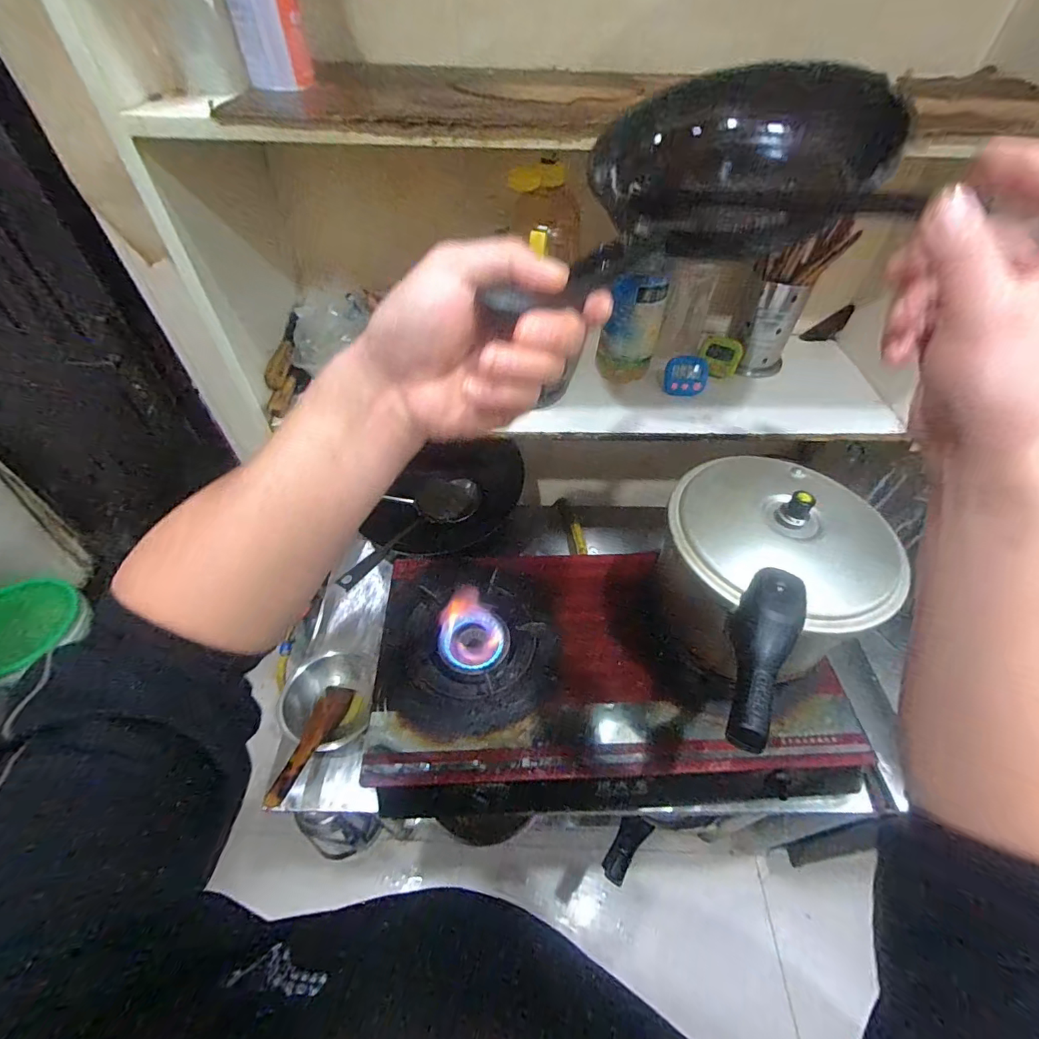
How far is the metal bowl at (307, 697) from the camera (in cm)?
76.8
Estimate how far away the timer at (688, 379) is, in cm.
79.7
